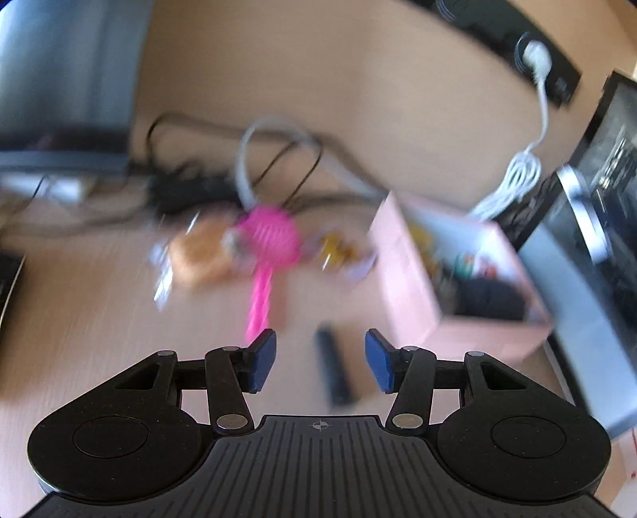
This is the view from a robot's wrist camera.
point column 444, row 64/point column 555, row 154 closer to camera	point column 444, row 64
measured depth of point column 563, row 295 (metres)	0.315
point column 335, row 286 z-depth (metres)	0.308
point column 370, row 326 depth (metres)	0.284
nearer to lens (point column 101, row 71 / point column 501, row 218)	point column 101, row 71
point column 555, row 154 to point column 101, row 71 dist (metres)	0.602
